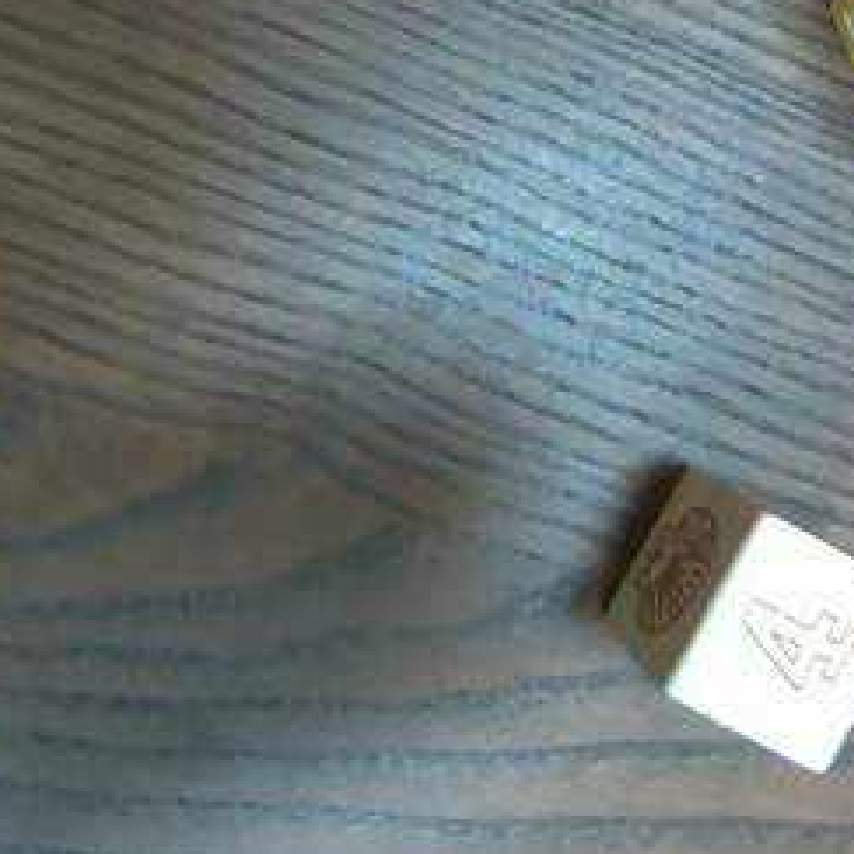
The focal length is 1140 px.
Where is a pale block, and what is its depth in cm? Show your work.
Pixel: (757, 617)
Edges: (704, 715), (804, 534)
Size in the image = sqrt((804 - 704)^2 + (715 - 534)^2) = 207 px
Actual size: about 3.0 cm
Distance from the camera = focal length * actual size / size in the image = 1140 * 3.0 / 207 = 16.5 cm
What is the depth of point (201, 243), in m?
0.18
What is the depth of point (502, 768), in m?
0.19
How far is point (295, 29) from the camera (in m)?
0.18
